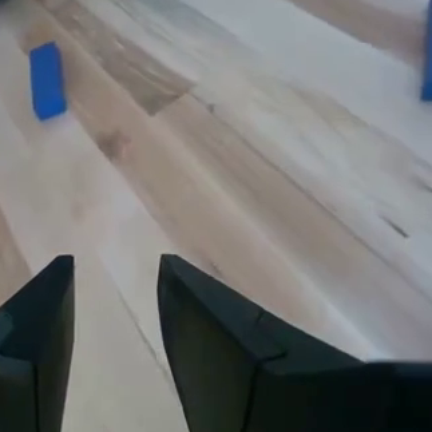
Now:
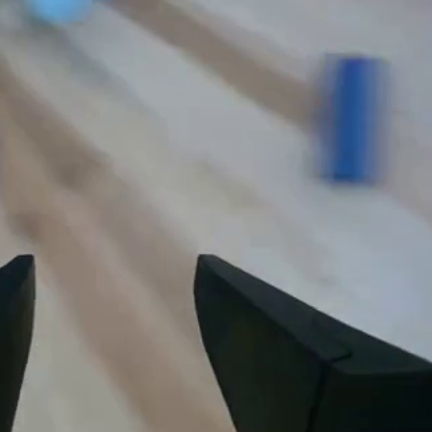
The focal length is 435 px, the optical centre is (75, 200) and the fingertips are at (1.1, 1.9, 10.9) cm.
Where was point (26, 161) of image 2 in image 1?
[107, 89]
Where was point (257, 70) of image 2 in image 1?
[360, 7]
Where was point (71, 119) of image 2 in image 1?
[156, 53]
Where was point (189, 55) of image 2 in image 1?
out of view
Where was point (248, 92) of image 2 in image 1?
[350, 27]
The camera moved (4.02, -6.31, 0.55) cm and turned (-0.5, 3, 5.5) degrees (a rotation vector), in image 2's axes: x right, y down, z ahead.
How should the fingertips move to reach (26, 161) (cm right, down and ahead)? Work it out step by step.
In image 1: (107, 89)
Lens distortion: small
Without the rotation = (107, 89) rotated by (0.5, -3, -5.5) degrees = (73, 84)
Shift in y = 84 - 161 = -77 px
Pixels from centre = 84 - 200 = -116 px
Depth = (focal length * move down - pixels from centre * move ahead) / shift = (435 * (-6.31) - (-116) * 0.55) / (-77) = (-2744.85 - (-63.8)) / (-77) = -2681.05 / (-77) = 34.8 cm
Right of the camera = (x - centre x) * depth / focal length = (26 - 75) * 34.8 / 435 = -3.9 cm
Down from the camera = (y - centre y) * depth / focal length = (161 - 200) * 34.8 / 435 = -3.1 cm
From the fingertips = (right, down, depth) - fingertips = (-3.9, -3.1, 34.8) - (1.1, 1.9, 10.9) = (-5.0, -5.0, 23.9) cm
Would the fingertips close on that exact spot? no
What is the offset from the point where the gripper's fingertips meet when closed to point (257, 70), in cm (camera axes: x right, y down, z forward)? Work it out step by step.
In image 1: (360, 7)
Lens distortion: small
Without the rotation = (360, 7) rotated by (0.5, -3, -5.5) degrees = (310, -16)
Shift in y = -16 - 70 = -86 px
Pixels from centre = -16 - 200 = -216 px
Depth = (focal length * move down - pixels from centre * move ahead) / shift = (435 * (-6.31) - (-216) * 0.55) / (-86) = (-2744.85 - (-118.8)) / (-86) = -2626.05 / (-86) = 30.5 cm
Right of the camera ~ 12.9 cm
Down from the camera ~ -9.2 cm
From the fingertips = (right, down, depth) - fingertips = (12.9, -9.2, 30.5) - (1.1, 1.9, 10.9) = (11.8, -11.1, 19.6) cm
Would the fingertips close on that exact spot? no
